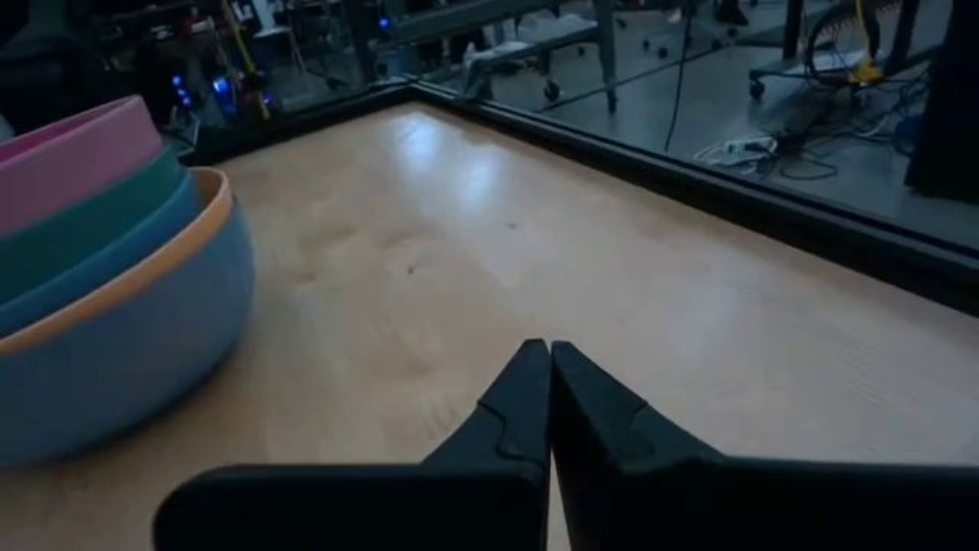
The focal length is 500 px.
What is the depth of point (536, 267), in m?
0.271
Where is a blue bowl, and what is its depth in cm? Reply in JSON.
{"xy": [107, 360], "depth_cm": 19.6}
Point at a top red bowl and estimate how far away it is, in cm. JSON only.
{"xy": [63, 161], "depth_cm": 19.2}
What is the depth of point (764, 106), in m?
2.516
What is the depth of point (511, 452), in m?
0.061
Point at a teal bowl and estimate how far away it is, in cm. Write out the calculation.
Pixel: (66, 238)
Opposite edges: (76, 206), (99, 249)
Size in pixels = √((99 − 76)² + (249 − 206)²) = 49 px
Actual size ≈ 1.9 cm
Depth = focal length × actual size / size in pixels = 500 × 1.9 / 49 = 19.4 cm
